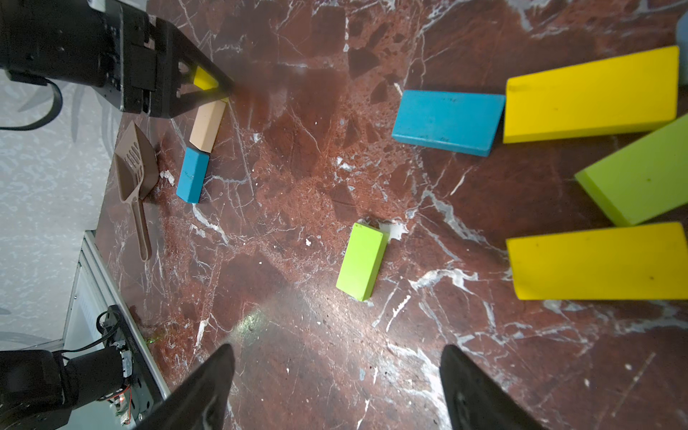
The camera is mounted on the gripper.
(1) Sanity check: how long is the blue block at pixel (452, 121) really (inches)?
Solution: Somewhere around 2.3 inches.
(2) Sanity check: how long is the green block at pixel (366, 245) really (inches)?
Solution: Somewhere around 2.0 inches.
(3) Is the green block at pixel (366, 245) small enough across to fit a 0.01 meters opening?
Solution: no
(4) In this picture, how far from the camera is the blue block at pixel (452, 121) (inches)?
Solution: The blue block at pixel (452, 121) sits about 5.8 inches away.
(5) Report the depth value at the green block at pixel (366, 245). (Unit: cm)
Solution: About 17.6 centimeters from the camera.
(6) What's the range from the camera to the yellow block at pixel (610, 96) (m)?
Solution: Roughly 0.113 meters.
